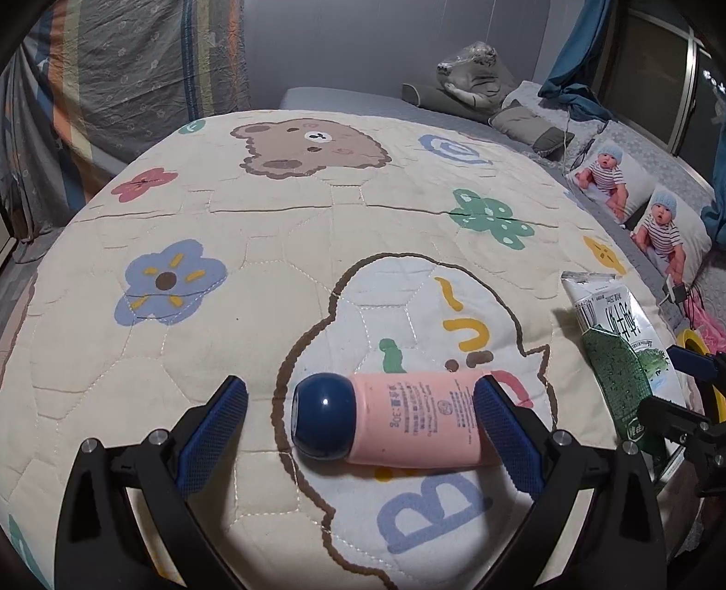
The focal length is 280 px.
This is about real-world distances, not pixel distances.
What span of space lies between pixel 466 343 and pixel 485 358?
0.54 inches

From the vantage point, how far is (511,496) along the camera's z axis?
8.8cm

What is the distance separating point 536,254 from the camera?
0.220m

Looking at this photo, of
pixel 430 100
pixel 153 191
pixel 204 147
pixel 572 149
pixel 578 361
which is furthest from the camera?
pixel 430 100

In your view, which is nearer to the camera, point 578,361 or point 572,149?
point 578,361

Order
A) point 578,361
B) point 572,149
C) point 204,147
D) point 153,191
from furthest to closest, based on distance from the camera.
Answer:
point 572,149, point 204,147, point 153,191, point 578,361

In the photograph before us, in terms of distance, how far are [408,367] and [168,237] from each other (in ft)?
0.612

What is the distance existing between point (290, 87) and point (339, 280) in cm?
188.7

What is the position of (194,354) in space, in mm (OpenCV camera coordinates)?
(-81, 28, 117)

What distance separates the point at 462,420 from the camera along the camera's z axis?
98 millimetres

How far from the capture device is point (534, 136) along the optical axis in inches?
48.20

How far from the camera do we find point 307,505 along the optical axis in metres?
0.082

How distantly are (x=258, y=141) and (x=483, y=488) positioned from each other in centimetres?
39.8

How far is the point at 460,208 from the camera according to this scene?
0.250m

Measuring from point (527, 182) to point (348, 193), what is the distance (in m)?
0.284

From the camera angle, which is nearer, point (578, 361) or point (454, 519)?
point (454, 519)

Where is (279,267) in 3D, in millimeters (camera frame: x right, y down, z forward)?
(-50, -17, 166)

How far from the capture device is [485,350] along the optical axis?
0.475 ft

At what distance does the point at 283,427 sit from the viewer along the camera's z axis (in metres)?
0.102

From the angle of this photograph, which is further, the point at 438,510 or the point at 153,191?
the point at 153,191

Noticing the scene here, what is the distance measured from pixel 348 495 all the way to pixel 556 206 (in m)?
0.395

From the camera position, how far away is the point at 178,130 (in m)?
0.358

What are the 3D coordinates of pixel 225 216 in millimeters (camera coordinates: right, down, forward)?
(-105, -60, 194)
